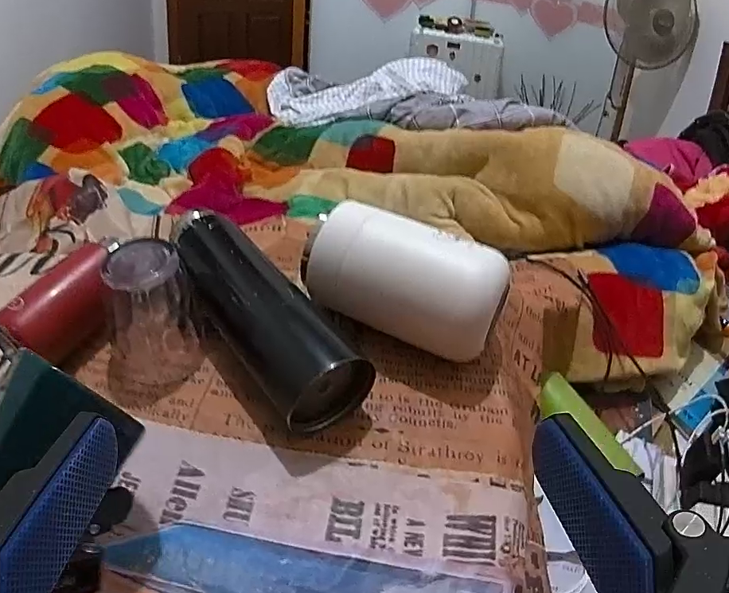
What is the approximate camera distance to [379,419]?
1.039 ft

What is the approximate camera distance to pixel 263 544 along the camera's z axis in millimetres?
244

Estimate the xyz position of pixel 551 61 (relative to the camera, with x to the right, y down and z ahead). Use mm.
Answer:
(856, -1030, 1907)

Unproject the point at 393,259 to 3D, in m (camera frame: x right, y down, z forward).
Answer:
(0.019, -0.025, 0.327)

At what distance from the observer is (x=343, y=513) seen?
10.38 inches

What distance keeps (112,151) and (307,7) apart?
1.540m

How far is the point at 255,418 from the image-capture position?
0.308 metres

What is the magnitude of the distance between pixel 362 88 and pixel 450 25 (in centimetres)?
94.6

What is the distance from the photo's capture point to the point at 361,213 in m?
0.349

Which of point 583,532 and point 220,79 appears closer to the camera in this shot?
point 583,532

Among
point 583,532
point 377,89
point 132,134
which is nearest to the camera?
point 583,532

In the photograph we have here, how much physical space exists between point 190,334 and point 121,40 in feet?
8.424

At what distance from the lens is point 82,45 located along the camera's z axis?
1.807 meters

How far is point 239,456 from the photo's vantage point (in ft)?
0.938

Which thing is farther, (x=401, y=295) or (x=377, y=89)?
(x=377, y=89)

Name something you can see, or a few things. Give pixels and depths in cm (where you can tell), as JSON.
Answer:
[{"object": "colourful quilt", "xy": [337, 154], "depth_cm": 80.8}, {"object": "clear glass", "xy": [150, 312]}]

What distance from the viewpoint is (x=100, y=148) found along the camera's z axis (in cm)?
71.6

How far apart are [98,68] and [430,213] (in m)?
0.765
